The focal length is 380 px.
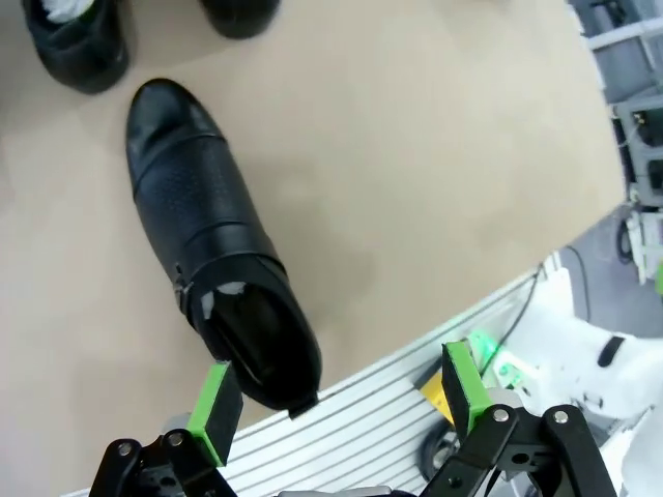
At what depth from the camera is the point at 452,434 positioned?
55.9 cm

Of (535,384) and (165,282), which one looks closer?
(165,282)

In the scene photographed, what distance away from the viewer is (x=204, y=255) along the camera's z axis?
221 mm

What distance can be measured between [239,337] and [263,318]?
2.2 cm

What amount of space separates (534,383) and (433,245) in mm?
319

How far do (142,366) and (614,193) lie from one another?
637 mm

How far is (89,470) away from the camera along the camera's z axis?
289 mm

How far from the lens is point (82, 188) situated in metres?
0.265

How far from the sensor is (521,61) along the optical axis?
1.215ft

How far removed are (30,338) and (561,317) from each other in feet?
2.234

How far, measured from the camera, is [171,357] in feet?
0.996

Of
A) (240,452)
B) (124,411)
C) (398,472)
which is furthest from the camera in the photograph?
(398,472)

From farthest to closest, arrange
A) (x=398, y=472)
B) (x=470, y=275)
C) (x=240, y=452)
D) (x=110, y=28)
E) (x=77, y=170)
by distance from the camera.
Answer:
(x=398, y=472), (x=240, y=452), (x=470, y=275), (x=77, y=170), (x=110, y=28)

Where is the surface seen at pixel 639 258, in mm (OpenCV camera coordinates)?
(1916, 25, 1806)

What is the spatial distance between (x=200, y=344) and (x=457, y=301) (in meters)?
0.258

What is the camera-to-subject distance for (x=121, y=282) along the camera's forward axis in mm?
284

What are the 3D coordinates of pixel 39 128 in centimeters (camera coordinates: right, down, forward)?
(-25.9, -11.0, 24.4)

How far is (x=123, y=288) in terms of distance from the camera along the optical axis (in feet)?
0.936

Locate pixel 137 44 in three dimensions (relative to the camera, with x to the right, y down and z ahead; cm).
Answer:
(-17.3, -18.4, 26.0)

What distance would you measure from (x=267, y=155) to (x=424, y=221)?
159mm

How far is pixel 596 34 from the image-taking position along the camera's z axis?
1.534m

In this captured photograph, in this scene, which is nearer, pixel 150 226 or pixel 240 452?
pixel 150 226

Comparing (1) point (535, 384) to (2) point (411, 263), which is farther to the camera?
(1) point (535, 384)
